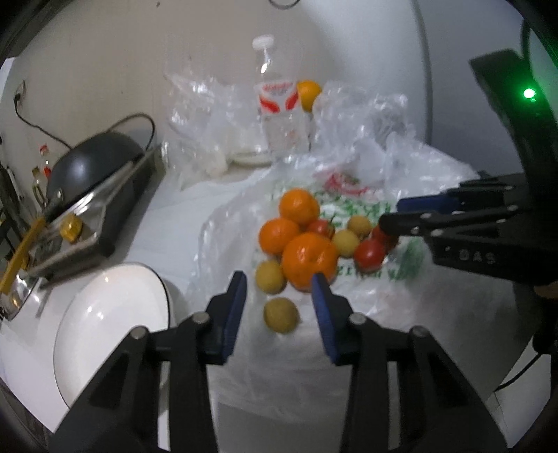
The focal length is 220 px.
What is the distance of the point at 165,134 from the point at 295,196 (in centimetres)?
28.6

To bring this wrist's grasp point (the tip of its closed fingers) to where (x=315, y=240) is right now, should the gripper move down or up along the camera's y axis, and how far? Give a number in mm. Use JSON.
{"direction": "up", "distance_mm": 23}

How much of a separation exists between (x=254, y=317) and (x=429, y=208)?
0.166 m

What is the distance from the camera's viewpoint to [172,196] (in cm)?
38.2

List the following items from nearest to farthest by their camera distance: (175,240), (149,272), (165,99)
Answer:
(149,272) < (175,240) < (165,99)

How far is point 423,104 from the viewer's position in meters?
0.606

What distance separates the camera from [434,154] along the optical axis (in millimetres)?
225

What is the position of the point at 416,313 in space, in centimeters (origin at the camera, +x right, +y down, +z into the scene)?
(10.6, 6.7, 12.8)

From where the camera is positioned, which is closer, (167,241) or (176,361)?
(176,361)

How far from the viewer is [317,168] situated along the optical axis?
9.17 inches

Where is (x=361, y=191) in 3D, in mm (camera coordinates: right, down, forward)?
(100, -40, 237)

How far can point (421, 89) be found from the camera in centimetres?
56.9

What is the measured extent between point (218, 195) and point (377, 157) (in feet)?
0.805

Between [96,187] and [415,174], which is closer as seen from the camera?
[415,174]

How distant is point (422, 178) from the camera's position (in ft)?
0.727

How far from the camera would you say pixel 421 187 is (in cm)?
20.4

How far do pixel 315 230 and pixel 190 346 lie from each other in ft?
0.501

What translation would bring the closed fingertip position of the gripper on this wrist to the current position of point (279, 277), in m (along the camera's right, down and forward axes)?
(0.002, 0.007, 0.035)

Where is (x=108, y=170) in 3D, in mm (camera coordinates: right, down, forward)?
(-340, -110, 320)

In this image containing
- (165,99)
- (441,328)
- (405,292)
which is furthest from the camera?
(165,99)

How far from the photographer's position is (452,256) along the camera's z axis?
0.252 ft

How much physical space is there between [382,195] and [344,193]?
0.154 feet

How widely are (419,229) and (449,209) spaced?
0.045 meters

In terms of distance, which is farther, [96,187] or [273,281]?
[96,187]

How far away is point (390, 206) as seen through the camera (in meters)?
0.220

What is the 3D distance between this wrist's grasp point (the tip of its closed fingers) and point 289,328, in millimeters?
37

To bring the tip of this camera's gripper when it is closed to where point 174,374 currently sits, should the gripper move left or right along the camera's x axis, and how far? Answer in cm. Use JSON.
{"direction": "left", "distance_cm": 3.1}
